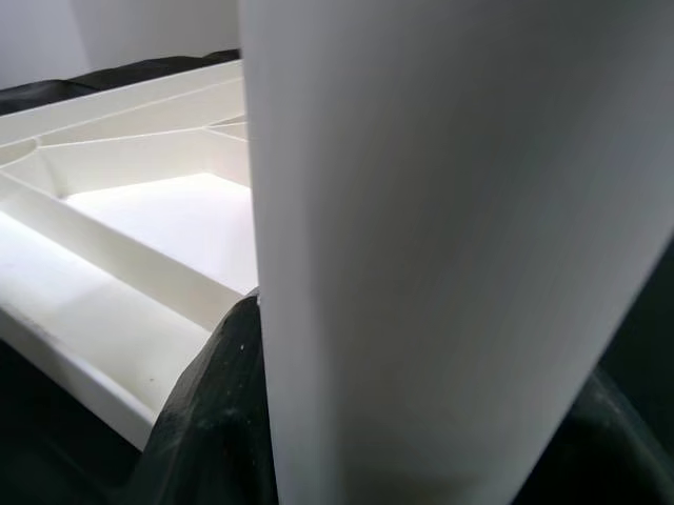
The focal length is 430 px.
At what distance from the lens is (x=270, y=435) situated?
0.06m

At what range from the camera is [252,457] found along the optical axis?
5.9cm

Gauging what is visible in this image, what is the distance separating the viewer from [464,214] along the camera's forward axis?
0.05 m

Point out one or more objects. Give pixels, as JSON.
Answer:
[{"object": "leg", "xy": [442, 242]}]

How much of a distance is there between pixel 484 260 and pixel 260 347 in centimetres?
3.4

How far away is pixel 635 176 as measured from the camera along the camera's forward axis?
48mm

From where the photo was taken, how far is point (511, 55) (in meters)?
0.04

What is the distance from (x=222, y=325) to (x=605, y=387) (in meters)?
0.06

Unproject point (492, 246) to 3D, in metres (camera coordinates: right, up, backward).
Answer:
(0.019, 0.000, -0.051)

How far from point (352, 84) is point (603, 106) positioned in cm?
2.6

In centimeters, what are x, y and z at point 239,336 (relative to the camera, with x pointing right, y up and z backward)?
(-1.5, -1.3, -6.5)

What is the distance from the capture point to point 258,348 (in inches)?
2.50

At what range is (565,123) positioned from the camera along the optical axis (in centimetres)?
4.5

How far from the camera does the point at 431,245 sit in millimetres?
51
